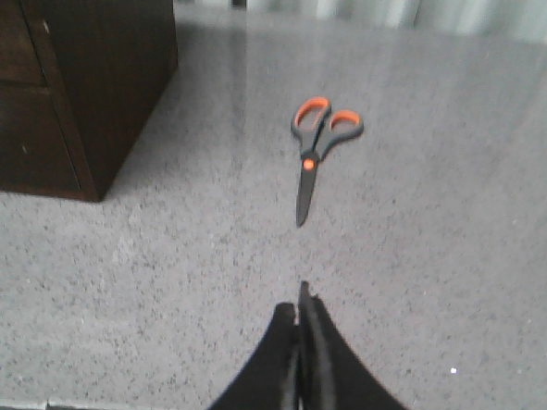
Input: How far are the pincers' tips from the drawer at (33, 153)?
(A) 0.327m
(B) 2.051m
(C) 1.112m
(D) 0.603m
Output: (A) 0.327m
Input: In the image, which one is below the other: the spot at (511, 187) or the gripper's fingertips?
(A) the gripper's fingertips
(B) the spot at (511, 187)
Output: (A) the gripper's fingertips
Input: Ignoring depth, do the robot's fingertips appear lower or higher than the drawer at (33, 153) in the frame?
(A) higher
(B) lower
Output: (B) lower
